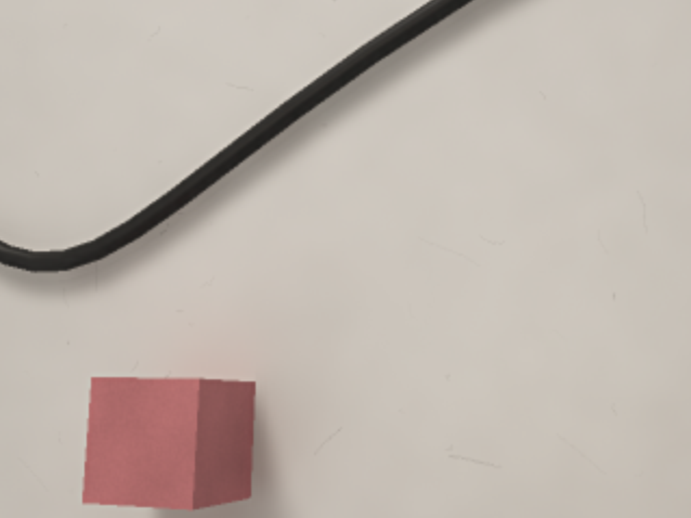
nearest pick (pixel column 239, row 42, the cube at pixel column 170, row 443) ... cube at pixel column 170, row 443
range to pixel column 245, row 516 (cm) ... 25.8
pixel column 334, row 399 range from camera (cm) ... 25.4
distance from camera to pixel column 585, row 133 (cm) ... 24.1
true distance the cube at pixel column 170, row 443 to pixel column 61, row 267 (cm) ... 8.0
